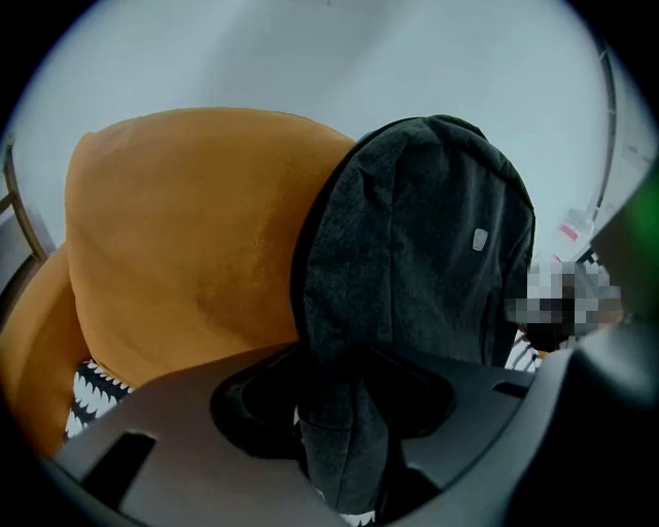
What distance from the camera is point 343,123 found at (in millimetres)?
197

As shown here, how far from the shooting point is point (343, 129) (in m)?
0.200

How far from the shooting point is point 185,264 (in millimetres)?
90
